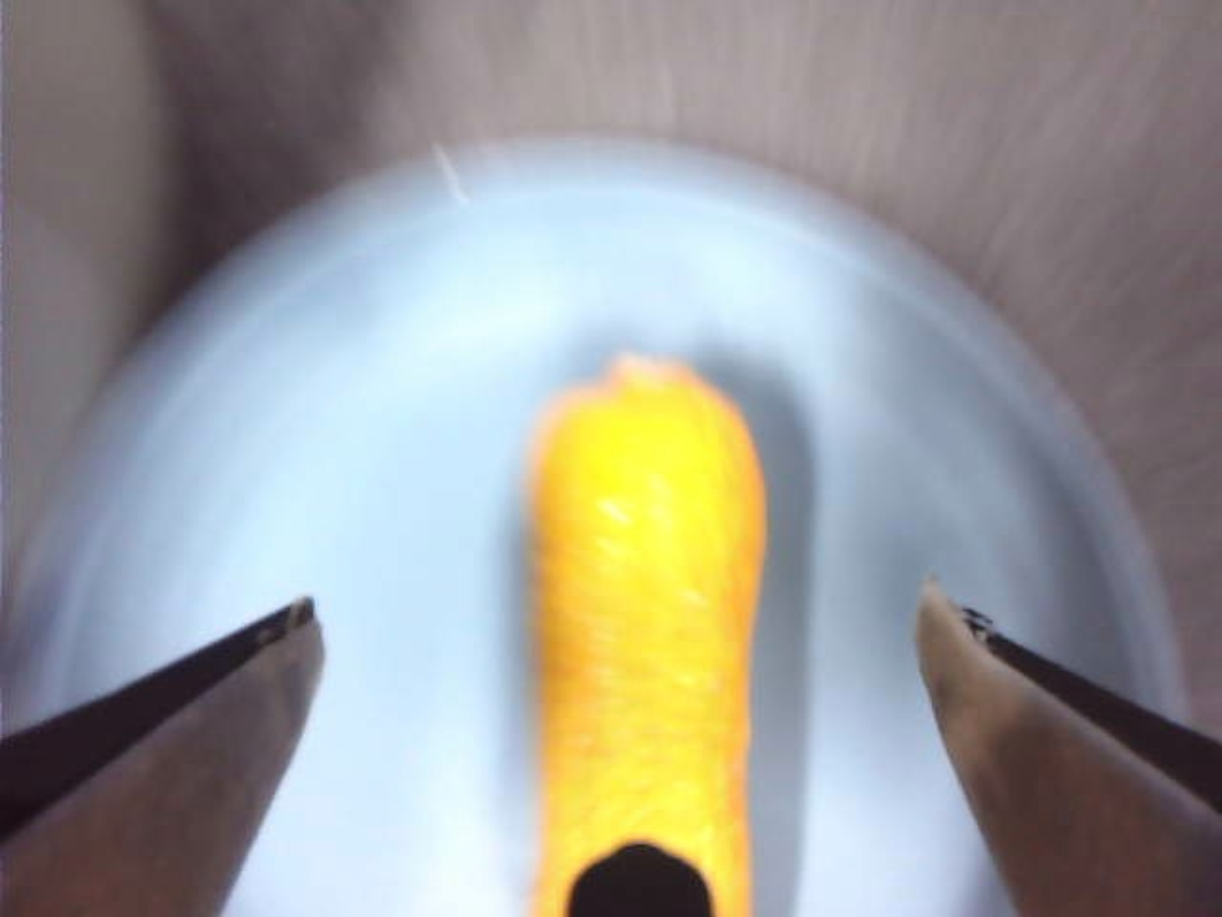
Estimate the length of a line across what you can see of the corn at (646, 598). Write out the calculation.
Real size ≈ 7.3 cm
Edge pixels: (646, 363), (646, 843)
Size in pixels = 843 - 363 = 480 px
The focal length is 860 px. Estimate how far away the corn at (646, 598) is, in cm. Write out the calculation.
Distance from the camera = focal length × real size / size in pixels = 860 × 7.3 / 480 = 13.1 cm
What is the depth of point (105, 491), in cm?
16.8
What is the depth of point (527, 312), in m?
0.17
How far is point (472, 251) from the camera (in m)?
0.17
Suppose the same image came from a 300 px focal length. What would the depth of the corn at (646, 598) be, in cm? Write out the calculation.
Distance from the camera = focal length × real size / size in pixels = 300 × 7.3 / 480 = 4.6 cm
